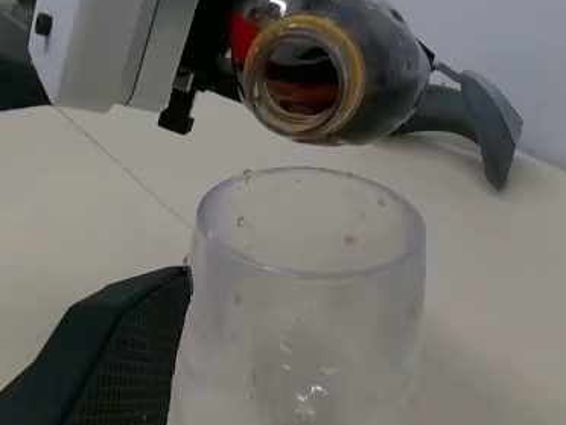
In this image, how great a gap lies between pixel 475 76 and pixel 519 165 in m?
0.117

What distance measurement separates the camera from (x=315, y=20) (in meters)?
0.145

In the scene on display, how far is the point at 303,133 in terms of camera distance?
15.2 centimetres

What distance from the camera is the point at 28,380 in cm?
6.6

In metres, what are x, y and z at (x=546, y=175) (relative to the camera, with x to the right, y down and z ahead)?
(0.274, -0.038, 0.598)

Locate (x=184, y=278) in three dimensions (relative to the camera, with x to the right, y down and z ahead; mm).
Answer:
(-16, 11, 100)

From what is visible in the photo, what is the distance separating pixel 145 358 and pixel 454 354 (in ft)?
1.024

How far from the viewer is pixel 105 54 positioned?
14.0 centimetres

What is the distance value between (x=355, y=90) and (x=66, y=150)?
0.474 m

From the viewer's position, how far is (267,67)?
15.2 centimetres

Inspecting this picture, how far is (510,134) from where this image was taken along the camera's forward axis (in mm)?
534

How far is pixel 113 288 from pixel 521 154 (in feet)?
2.056

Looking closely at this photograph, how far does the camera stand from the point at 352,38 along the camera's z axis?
14.3cm

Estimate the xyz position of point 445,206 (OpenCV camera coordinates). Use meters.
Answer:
(0.147, -0.005, 0.531)

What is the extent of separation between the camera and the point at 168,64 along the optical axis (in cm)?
14.9

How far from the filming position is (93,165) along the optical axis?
54.2cm
